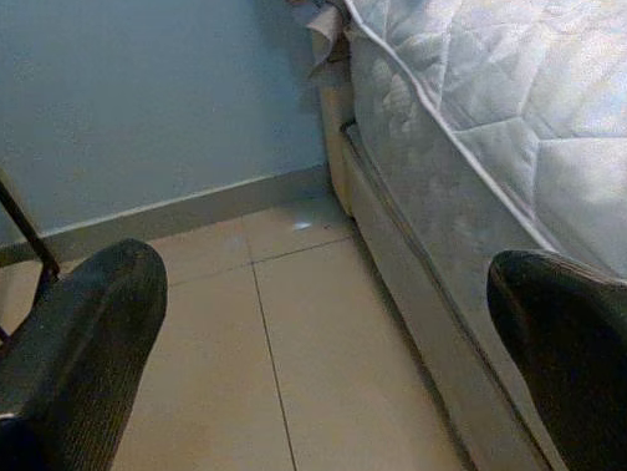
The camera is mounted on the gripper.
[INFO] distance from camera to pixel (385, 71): 64.8 cm
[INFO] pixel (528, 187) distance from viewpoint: 38.7 cm
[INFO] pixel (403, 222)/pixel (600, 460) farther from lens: Pixel (403, 222)
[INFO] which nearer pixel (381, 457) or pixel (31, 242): Pixel (381, 457)
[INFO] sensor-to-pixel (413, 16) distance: 57.9 cm
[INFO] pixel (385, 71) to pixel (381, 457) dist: 54.4 cm
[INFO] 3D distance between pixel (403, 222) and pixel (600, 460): 67.3 cm
